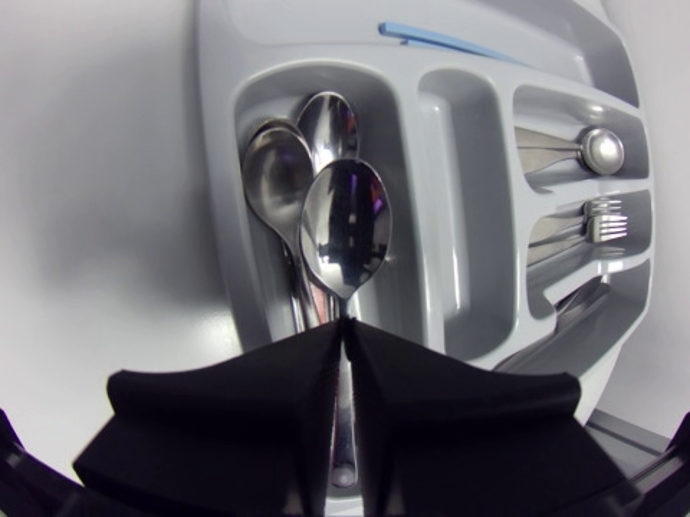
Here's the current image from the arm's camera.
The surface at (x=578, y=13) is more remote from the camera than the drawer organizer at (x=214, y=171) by 2 in.
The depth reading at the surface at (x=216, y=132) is 4 in.
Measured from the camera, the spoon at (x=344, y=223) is 4 in away.
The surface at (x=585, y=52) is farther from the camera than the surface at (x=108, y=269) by 4 in.
